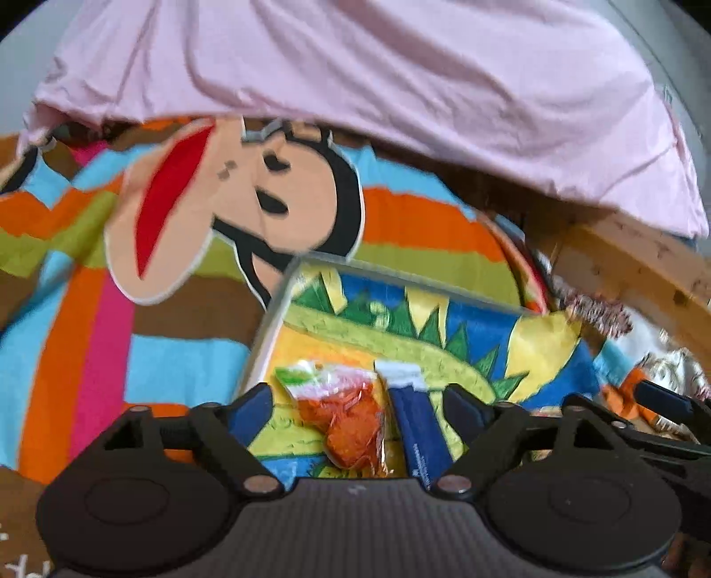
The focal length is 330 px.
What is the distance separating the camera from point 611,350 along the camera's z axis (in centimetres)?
35.6

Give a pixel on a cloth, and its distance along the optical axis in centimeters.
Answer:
[356,80], 44.7 centimeters

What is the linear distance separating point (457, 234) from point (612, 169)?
403 mm

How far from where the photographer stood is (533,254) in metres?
0.493

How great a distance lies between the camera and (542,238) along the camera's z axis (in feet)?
2.171

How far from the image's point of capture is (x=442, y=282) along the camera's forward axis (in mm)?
402

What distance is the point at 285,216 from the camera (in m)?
0.363

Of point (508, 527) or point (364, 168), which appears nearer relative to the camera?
point (508, 527)

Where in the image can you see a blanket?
(89, 311)

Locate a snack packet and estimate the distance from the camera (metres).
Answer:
[351,423], 0.220 metres

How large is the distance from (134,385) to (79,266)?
13.5 cm

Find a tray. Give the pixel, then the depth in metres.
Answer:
[285, 294], 0.313 metres

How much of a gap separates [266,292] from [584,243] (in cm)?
61.6

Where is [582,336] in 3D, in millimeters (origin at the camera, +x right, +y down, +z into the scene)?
(327, 40, 400)

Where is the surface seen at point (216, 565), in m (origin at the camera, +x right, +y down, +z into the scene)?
(-0.022, 0.040, 0.036)

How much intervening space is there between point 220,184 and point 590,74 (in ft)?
2.244

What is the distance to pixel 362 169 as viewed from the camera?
0.434 meters

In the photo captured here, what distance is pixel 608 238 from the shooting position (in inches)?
19.93

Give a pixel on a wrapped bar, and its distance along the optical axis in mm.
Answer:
(418, 427), 235 mm

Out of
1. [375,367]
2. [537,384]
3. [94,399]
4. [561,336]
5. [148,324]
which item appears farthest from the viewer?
[561,336]

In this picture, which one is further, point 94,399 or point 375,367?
point 375,367

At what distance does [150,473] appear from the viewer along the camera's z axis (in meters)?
0.054
